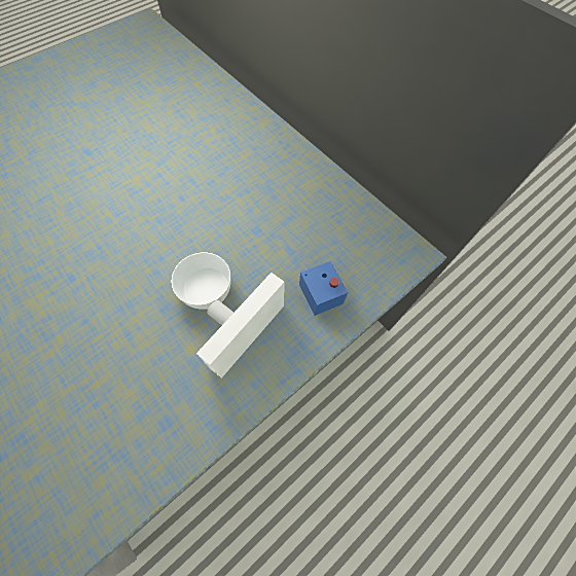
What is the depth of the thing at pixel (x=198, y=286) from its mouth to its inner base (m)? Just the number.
0.050
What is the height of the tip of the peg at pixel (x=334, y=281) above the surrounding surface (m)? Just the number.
0.011
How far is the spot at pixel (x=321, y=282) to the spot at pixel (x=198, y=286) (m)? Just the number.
0.271
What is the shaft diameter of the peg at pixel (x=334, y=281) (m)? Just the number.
0.018
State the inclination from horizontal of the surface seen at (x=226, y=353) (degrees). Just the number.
89
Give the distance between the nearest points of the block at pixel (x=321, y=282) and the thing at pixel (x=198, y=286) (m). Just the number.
0.144
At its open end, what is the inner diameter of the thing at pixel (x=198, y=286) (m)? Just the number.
0.118
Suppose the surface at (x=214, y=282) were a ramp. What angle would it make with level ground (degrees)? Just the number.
0
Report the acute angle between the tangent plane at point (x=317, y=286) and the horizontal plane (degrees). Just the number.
0
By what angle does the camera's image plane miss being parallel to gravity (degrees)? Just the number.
65
